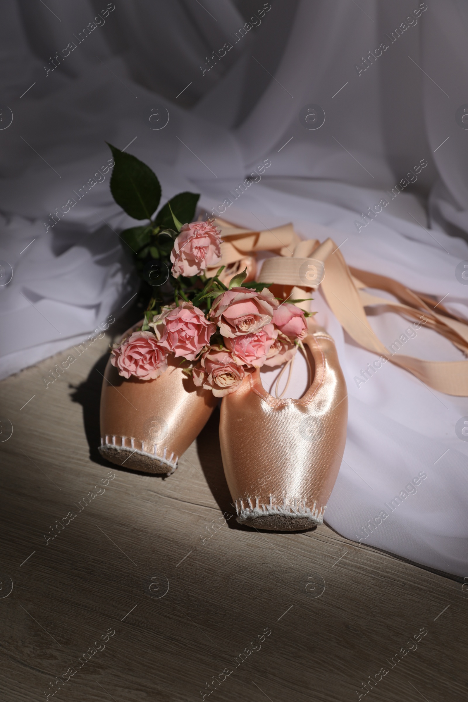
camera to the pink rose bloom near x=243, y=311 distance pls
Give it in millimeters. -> 439 mm.
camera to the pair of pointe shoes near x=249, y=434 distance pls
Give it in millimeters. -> 468 mm.
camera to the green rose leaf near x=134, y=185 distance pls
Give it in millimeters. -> 539 mm.
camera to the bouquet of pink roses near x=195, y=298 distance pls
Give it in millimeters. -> 481 mm.
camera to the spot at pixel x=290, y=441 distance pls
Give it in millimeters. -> 461 mm.
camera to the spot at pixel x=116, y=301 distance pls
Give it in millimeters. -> 627 mm.
